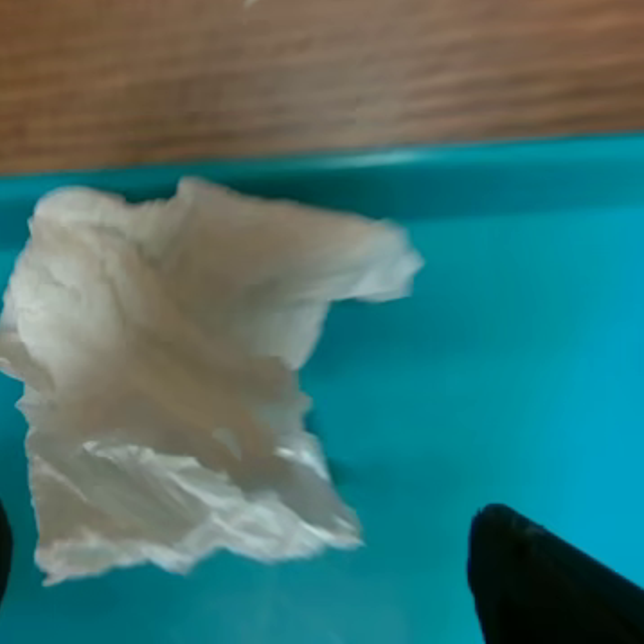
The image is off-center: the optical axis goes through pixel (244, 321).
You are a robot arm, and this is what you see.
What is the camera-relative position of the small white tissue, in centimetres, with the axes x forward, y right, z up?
[9.9, -1.2, 0.5]

